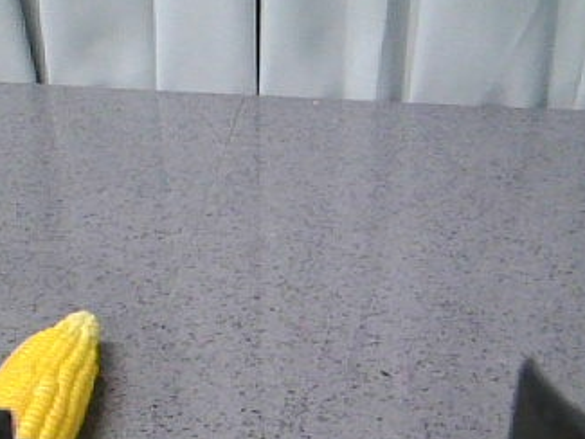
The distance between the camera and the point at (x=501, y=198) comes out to 627 millimeters.
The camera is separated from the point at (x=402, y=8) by 744 millimeters.
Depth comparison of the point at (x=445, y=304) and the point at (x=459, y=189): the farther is the point at (x=459, y=189).
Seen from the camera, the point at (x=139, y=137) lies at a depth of 700 millimeters.
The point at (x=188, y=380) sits 449 millimeters from the camera.
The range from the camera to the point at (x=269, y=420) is 426 millimeters.
